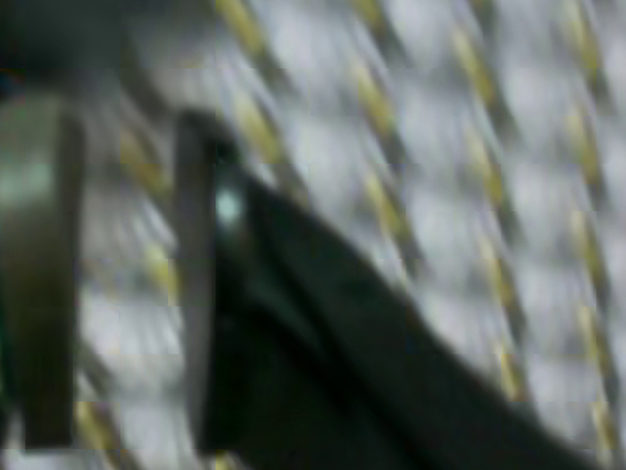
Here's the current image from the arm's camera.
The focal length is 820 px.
The camera is separated from the point at (454, 48) by 19.7 centimeters.
Out of the point at (158, 145) and the point at (370, 454), closest to the camera is the point at (370, 454).
A straight line from the point at (259, 243) to the point at (370, 454) would be 2.8 centimeters long.
In camera coordinates, the point at (568, 234) has a depth of 22.2 centimeters.
The point at (259, 243) appears at a camera distance of 9.1 centimeters.
The z-distance from the camera to the point at (293, 179) is 18.5 centimeters.
The point at (158, 145) lies at a distance from the point at (350, 283) of about 9.4 centimeters.
A straight line from the point at (454, 48) to the point at (293, 179) would be 4.8 centimeters long.
